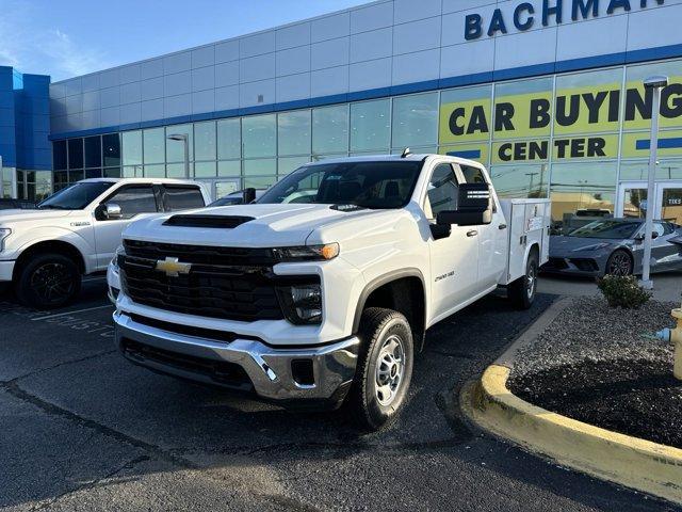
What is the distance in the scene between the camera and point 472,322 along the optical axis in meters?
6.86

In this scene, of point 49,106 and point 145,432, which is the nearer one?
point 145,432

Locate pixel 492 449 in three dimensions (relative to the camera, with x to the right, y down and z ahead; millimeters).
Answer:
(971, 1237, 3441)

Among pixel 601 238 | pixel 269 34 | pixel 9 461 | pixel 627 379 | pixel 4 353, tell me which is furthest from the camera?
pixel 269 34

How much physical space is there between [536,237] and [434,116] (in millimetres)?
11233

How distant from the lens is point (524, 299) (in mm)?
7410

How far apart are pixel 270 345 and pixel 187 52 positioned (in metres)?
24.6

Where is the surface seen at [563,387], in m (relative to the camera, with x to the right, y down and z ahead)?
(1.68, 0.99, 4.06)

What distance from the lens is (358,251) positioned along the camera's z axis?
11.3 feet

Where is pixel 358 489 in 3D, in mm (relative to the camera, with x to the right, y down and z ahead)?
(99, 1305, 3016)

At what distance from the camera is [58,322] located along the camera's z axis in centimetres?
701

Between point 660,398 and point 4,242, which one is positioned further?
point 4,242

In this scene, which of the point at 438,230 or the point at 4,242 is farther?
the point at 4,242

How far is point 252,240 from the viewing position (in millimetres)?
3189

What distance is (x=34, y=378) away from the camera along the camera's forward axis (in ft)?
15.9

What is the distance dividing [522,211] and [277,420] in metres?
4.50

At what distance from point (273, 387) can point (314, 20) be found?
19865 millimetres

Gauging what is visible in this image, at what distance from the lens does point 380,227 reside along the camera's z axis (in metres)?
3.74

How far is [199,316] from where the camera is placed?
136 inches

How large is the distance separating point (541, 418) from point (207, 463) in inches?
84.2

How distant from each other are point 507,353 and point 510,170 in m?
13.0

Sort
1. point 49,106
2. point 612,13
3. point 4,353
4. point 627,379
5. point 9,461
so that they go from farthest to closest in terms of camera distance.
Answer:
point 49,106 → point 612,13 → point 4,353 → point 627,379 → point 9,461

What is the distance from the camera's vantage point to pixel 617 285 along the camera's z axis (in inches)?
259
